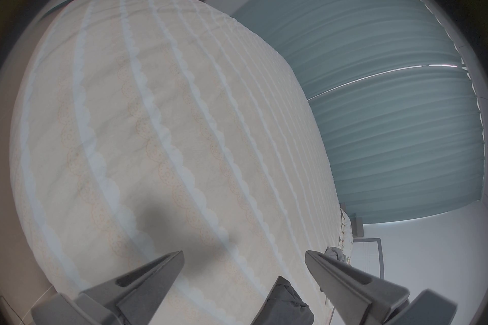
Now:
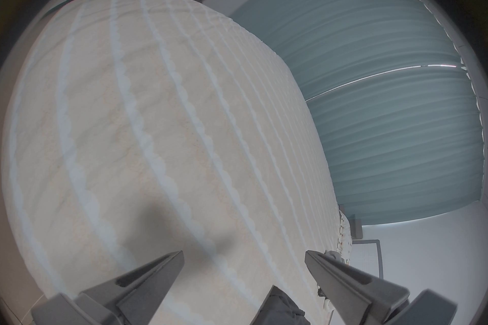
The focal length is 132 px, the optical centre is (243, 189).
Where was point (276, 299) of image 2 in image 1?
[282, 288]
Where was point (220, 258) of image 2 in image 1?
[232, 246]
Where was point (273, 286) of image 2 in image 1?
[279, 277]
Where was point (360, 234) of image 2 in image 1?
[361, 232]
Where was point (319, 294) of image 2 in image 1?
[321, 291]
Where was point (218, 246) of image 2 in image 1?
[230, 235]
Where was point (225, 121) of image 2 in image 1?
[234, 118]
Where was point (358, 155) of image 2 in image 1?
[359, 153]
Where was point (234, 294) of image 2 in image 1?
[244, 282]
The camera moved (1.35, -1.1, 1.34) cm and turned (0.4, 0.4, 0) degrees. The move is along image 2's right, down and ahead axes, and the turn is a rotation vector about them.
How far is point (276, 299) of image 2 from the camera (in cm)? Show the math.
Match in image 1: (282, 288)
Lens distortion: too large to triangulate
Estimated depth ≈ 20.4 cm
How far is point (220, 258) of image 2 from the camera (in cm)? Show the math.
Match in image 1: (232, 246)
Lens distortion: too large to triangulate
Estimated depth ≈ 16.2 cm
